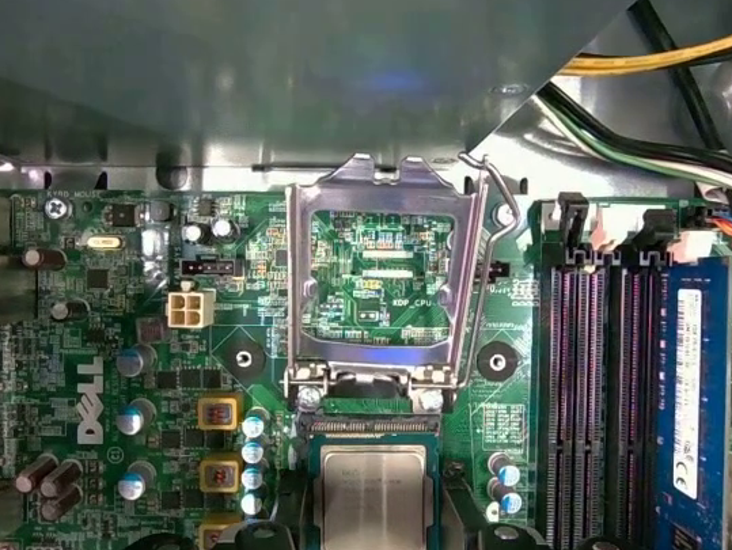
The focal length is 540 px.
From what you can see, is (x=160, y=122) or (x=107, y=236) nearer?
(x=160, y=122)

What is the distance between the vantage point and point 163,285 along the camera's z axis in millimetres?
156

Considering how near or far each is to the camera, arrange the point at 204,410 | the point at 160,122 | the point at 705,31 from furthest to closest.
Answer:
the point at 705,31, the point at 204,410, the point at 160,122

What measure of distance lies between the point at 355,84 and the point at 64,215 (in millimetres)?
109

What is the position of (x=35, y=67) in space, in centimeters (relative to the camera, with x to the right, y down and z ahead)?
(-5.2, -3.3, 8.2)

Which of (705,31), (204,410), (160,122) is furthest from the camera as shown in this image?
(705,31)

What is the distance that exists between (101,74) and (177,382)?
9.7 centimetres

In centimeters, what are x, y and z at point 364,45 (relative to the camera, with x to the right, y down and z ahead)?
(0.0, -3.2, 7.5)

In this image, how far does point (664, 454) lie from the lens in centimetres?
14.9

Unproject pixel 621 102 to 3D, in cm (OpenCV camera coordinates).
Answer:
(8.0, -5.4, 17.1)

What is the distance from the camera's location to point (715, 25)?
0.17m

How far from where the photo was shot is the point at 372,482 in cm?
15.2

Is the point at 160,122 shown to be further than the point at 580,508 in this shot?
No

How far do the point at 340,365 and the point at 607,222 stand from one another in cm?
8.2

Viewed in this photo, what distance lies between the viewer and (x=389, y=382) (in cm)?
15.5

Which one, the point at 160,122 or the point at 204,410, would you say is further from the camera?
the point at 204,410

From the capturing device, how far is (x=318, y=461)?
6.03 inches

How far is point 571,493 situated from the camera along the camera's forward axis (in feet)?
0.52

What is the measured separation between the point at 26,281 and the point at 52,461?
0.05m

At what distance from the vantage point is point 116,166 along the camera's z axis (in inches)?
6.38

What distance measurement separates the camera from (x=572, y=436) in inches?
6.21

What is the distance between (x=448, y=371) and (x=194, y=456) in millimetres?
79
